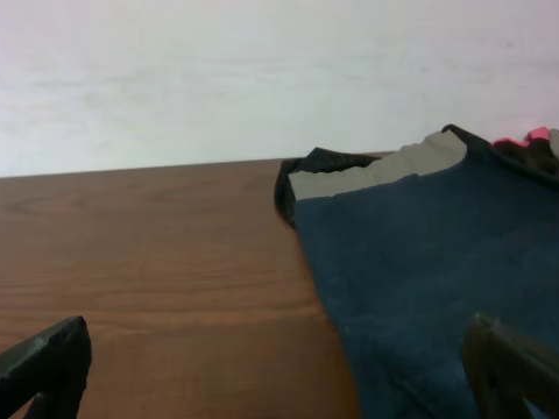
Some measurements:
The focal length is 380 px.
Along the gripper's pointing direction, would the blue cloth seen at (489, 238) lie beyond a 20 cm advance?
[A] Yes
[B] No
[A]
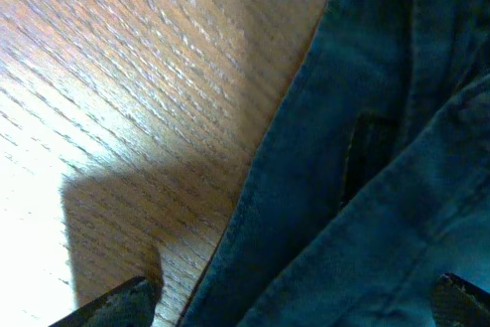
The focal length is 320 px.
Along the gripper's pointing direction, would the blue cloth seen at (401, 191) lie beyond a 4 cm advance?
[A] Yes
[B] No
[B]
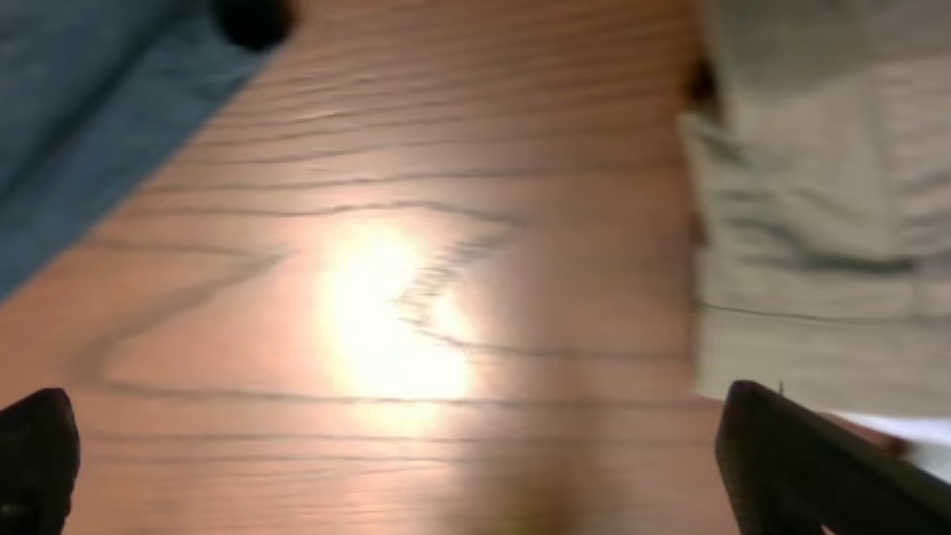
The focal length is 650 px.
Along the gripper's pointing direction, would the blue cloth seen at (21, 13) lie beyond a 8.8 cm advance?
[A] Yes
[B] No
[A]
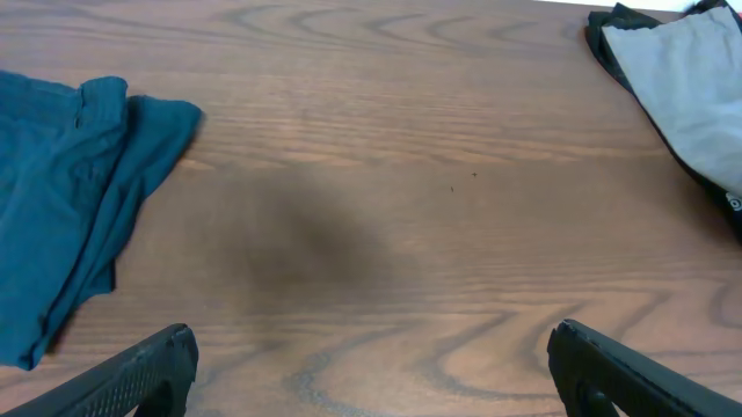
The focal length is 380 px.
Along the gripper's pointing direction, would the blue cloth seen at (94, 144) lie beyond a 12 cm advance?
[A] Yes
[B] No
[A]
